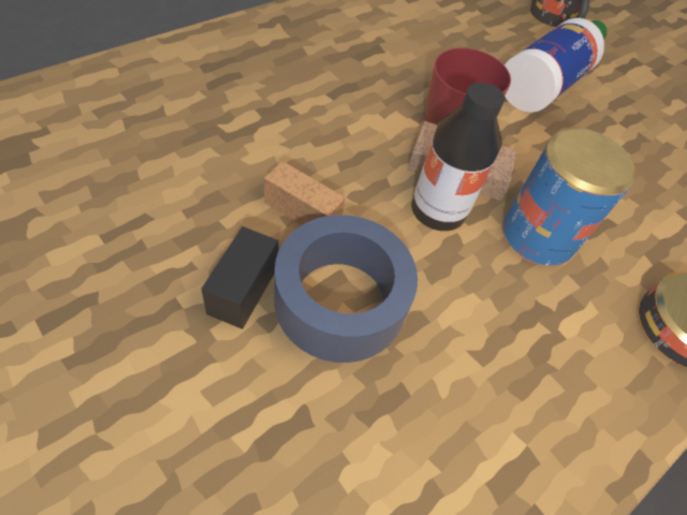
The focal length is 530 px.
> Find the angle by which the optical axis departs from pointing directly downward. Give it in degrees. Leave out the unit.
35
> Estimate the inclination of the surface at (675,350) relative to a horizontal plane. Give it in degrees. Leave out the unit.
90
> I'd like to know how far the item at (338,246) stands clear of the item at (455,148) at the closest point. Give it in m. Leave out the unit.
0.06
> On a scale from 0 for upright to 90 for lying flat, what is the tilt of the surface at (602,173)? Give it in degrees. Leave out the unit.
90
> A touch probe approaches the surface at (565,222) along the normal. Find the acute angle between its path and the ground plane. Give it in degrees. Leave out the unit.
0
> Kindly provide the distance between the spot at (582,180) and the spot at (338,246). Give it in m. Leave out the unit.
0.20
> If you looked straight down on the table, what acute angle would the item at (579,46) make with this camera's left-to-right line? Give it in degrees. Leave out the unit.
46
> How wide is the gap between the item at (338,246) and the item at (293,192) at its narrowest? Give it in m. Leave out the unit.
0.01
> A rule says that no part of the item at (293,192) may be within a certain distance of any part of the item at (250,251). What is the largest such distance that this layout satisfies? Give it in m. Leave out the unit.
0.05
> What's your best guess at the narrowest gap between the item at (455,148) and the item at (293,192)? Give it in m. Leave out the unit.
0.07
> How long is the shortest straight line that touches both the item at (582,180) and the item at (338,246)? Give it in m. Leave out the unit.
0.12
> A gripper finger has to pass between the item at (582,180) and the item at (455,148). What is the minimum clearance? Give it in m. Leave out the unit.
0.03
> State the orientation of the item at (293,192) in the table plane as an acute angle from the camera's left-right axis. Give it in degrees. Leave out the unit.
33
